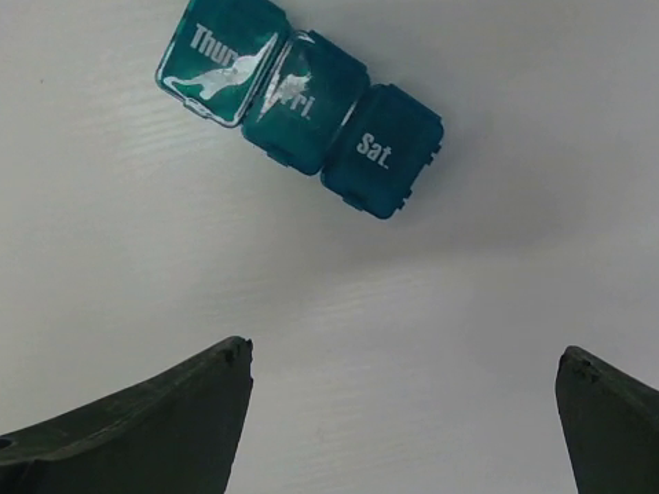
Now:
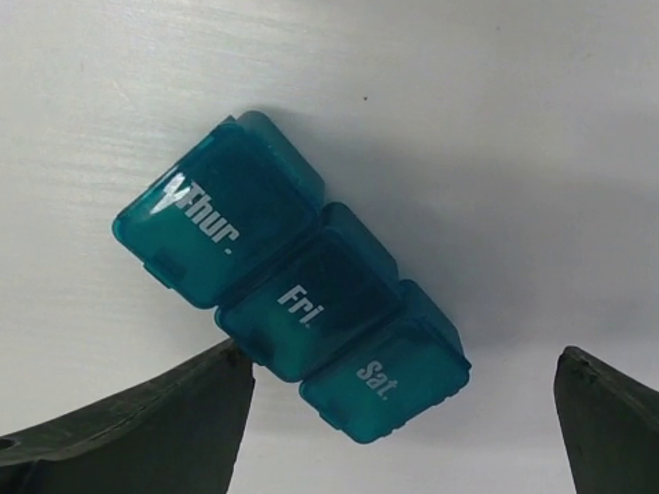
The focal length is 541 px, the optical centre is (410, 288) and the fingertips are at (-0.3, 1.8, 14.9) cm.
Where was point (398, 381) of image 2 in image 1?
[391, 147]
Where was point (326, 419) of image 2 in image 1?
[349, 202]
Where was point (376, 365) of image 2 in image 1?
[369, 137]
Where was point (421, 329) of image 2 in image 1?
[393, 94]
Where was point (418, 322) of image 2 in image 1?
[388, 89]
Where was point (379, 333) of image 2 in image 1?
[361, 110]
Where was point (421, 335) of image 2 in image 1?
[395, 99]
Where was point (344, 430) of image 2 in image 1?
[366, 208]
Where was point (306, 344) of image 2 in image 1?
[314, 134]
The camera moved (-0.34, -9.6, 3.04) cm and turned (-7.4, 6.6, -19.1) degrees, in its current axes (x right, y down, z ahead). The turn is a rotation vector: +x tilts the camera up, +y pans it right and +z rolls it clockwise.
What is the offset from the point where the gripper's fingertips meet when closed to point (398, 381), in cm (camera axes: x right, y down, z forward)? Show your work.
Same point in image 1: (391, 147)
Lens distortion: small
With the camera's turn undone = (391, 147) rotated by (7.4, -6.6, 19.1) degrees = (389, 61)
Parallax in y = 61 - 381 = -320 px
Pixels from centre = 61 - 288 = -227 px
Depth = (focal length * move down - pixels from centre * move ahead) / parallax = (541 * (-9.6) - (-227) * 3.04) / (-320) = (-5193.6 - (-690.08)) / (-320) = -4503.52 / (-320) = 14.1 cm
Right of the camera = (x - centre x) * depth / focal length = (398 - 410) * 14.1 / 541 = -0.3 cm
Down from the camera = (y - centre y) * depth / focal length = (381 - 288) * 14.1 / 541 = 2.4 cm
Offset = (right, down, depth) - fingertips = (-0.3, 2.4, 14.1) - (-0.3, 1.8, 14.9) = (0.0, 0.6, -0.8) cm
Between the fingers? yes
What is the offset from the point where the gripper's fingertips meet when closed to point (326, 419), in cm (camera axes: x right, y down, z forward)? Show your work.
Same point in image 1: (349, 202)
Lens distortion: small
With the camera's turn undone = (349, 202) rotated by (7.4, -6.6, 19.1) degrees = (328, 101)
Parallax in y = 101 - 419 = -318 px
Pixels from centre = 101 - 288 = -187 px
Depth = (focal length * move down - pixels from centre * move ahead) / parallax = (541 * (-9.6) - (-187) * 3.04) / (-318) = (-5193.6 - (-568.48)) / (-318) = -4625.12 / (-318) = 14.5 cm
Right of the camera = (x - centre x) * depth / focal length = (326 - 410) * 14.5 / 541 = -2.3 cm
Down from the camera = (y - centre y) * depth / focal length = (419 - 288) * 14.5 / 541 = 3.5 cm
Offset = (right, down, depth) - fingertips = (-2.3, 3.5, 14.5) - (-0.3, 1.8, 14.9) = (-2.0, 1.7, -0.4) cm
Between the fingers? yes
